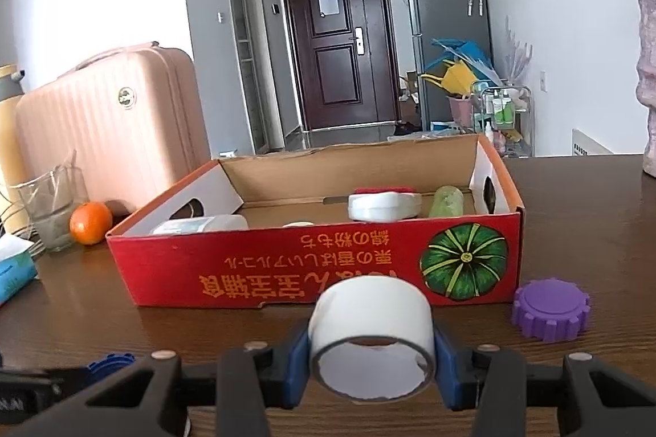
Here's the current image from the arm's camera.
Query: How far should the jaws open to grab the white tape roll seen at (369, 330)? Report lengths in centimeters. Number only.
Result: 4
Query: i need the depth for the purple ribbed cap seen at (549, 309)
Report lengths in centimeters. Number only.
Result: 25
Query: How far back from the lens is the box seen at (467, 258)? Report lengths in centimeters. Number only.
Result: 27
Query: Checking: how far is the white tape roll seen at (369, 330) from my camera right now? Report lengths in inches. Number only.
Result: 5
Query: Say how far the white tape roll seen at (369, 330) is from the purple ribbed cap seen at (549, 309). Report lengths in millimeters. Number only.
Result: 178
